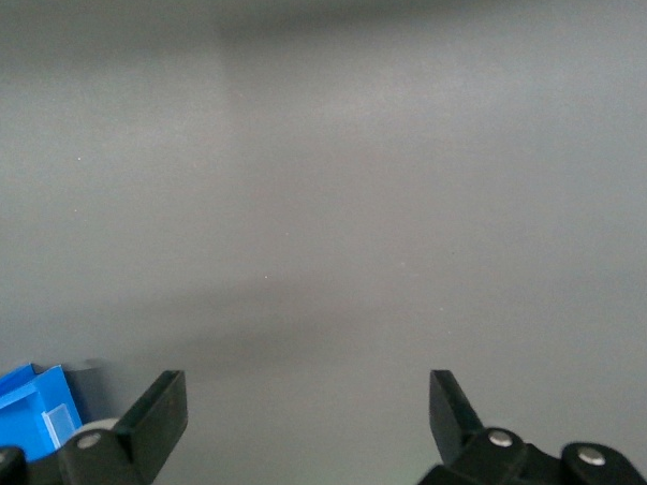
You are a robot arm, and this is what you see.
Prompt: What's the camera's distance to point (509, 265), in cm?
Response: About 57.3 centimeters from the camera.

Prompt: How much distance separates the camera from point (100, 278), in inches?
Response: 22.8 inches, roughly.

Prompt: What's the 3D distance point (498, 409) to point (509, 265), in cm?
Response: approx 22.2 centimeters

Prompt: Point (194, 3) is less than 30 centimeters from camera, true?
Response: no

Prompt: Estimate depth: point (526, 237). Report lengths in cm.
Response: Point (526, 237) sits about 56.5 centimeters away.

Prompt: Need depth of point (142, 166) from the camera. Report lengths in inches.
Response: It's roughly 21.6 inches from the lens.

